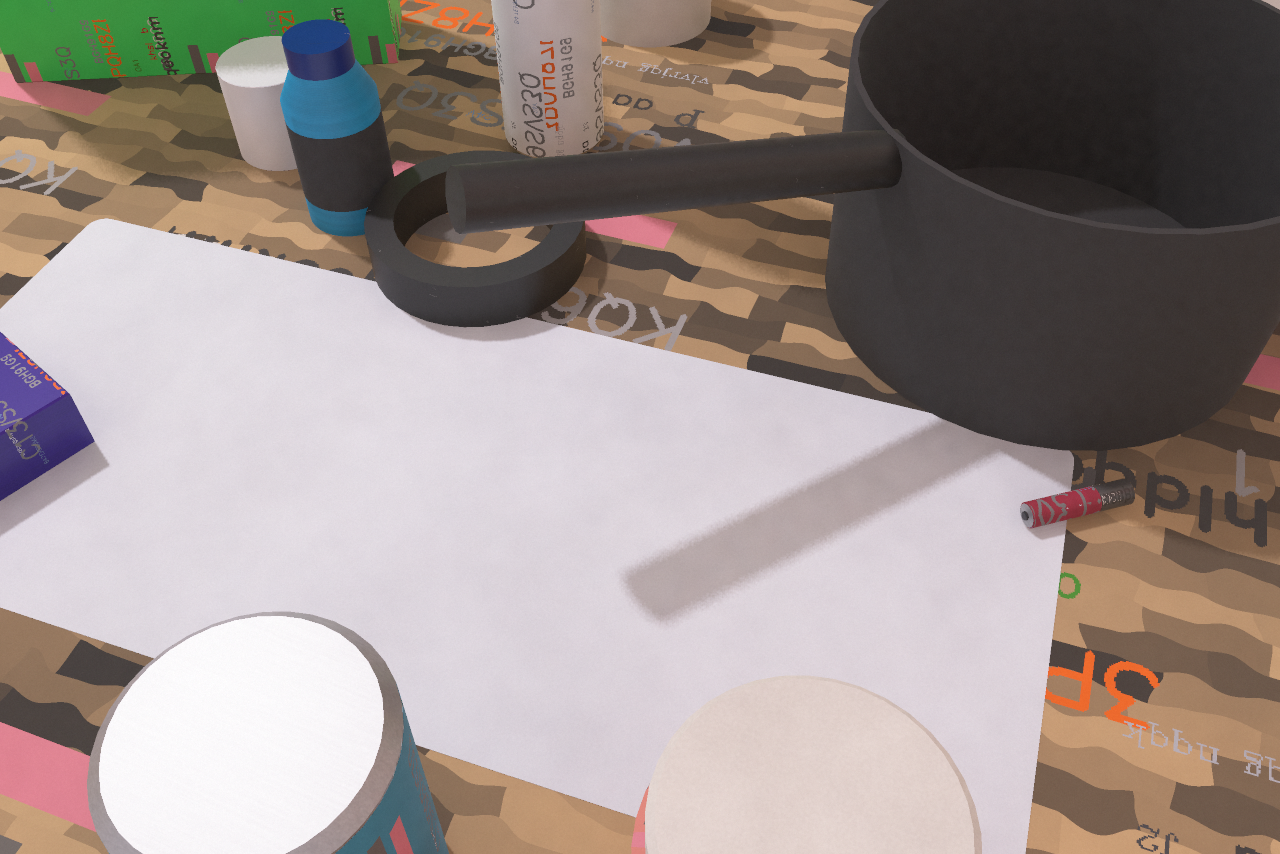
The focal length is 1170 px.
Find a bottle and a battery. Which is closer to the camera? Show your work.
Bottle: pixel (333, 126), depth ≈ 53.1 cm
Battery: pixel (1077, 503), depth ≈ 45.2 cm
Depths: 45.2 < 53.1
Answer: battery
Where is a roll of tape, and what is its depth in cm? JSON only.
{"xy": [463, 286], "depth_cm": 51.5}
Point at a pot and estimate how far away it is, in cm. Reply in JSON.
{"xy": [988, 264], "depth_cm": 42.8}
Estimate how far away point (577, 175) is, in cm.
38.2
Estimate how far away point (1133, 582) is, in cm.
43.9
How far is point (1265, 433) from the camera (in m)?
0.489
